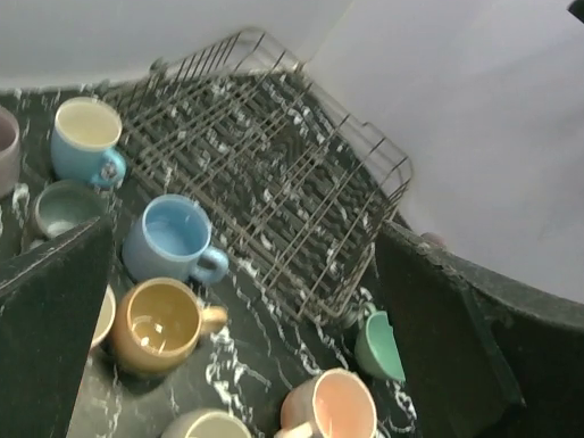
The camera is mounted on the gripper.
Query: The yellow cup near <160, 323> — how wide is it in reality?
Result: 0.105 m
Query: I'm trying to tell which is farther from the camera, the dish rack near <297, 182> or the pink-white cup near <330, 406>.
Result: the dish rack
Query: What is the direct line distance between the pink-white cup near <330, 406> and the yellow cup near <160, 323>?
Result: 0.241 m
